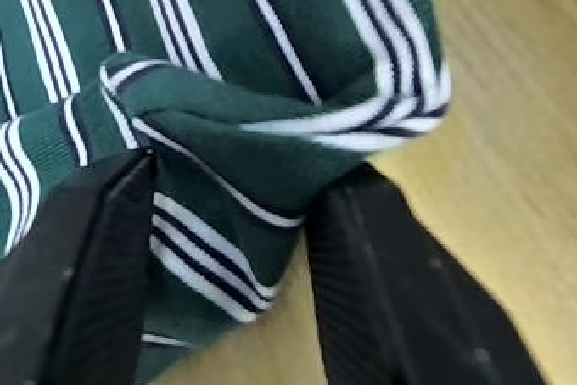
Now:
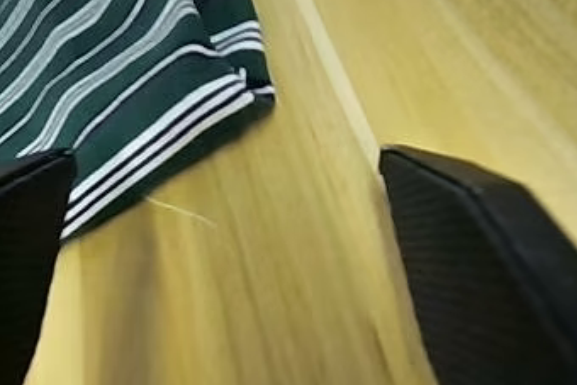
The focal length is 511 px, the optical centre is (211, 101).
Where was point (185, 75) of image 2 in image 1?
moved
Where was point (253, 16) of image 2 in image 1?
moved
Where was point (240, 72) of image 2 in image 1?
moved
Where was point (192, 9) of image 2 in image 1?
moved
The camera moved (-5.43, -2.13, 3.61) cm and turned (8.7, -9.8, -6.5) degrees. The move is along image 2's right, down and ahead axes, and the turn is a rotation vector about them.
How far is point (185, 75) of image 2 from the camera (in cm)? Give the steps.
Match in image 1: it moved, so can't triangulate
Depth by eye ≈ 13.7 cm
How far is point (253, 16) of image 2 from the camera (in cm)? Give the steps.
Match in image 1: it moved, so can't triangulate
Depth by eye ≈ 14.5 cm
